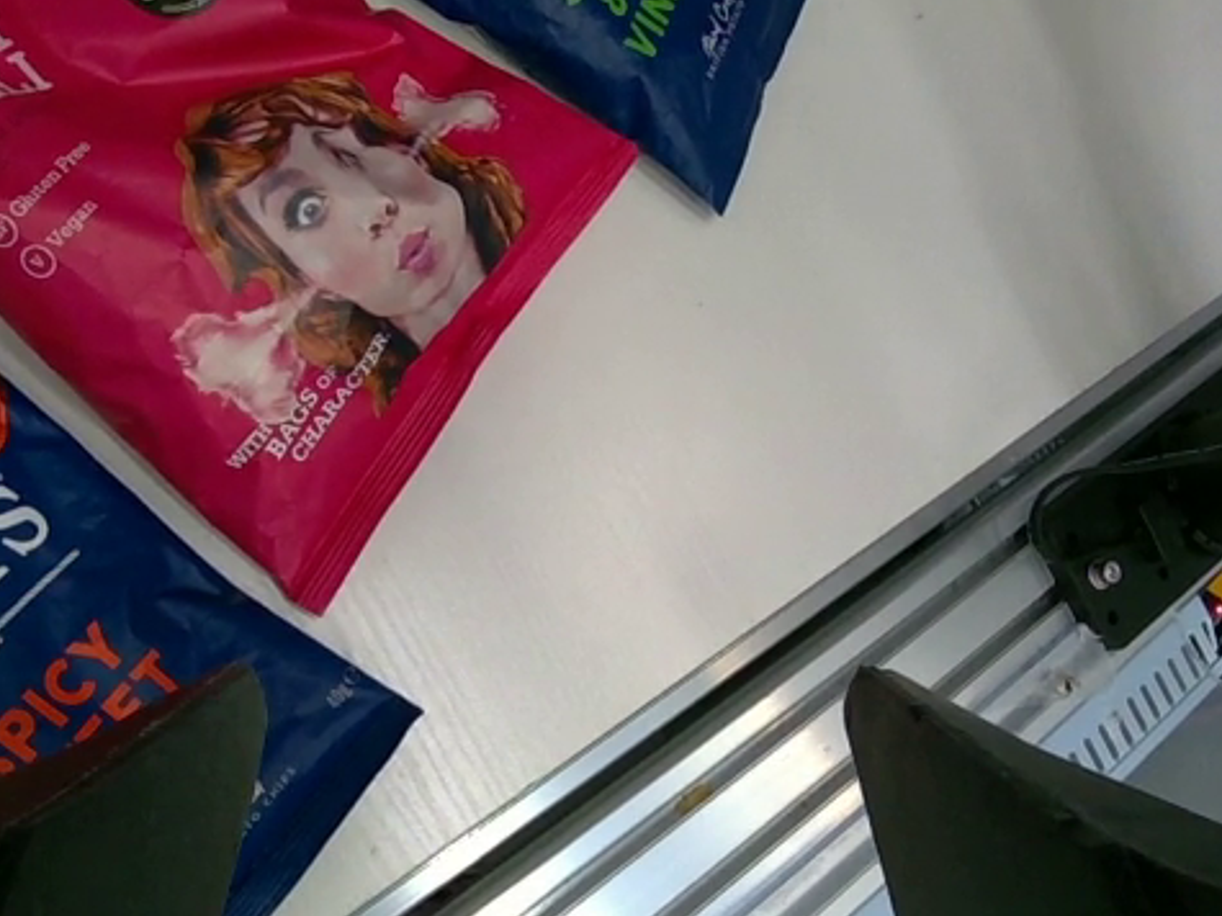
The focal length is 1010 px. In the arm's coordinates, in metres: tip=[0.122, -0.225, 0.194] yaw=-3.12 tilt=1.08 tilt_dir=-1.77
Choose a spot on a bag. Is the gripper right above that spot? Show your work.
Bag: pixel (253, 207)
Spot straight below the gripper: (355, 713)
Gap right in the image ~ -0.042 m
Gap up in the image ~ 0.137 m
Image right, in the arm's axes = (cos(yaw), sin(yaw)) = (cos(-3.12), sin(-3.12)) = (-1.000, -0.022)
Image up, in the arm's axes = (-sin(yaw), cos(yaw)) = (0.022, -1.000)
Move = gap right * image right + gap up * image up = -0.042 * (-1.000, -0.022) + 0.137 * (0.022, -1.000) = (0.045, -0.136) m
New position = tip + move = (0.122, -0.225) + (0.045, -0.136) = (0.167, -0.361) m
Length of the move = sqrt(0.045**2 + (-0.136)**2) = 0.143 m
Lined up (within 0.02 m)? 0.143 >= 0.02, so no
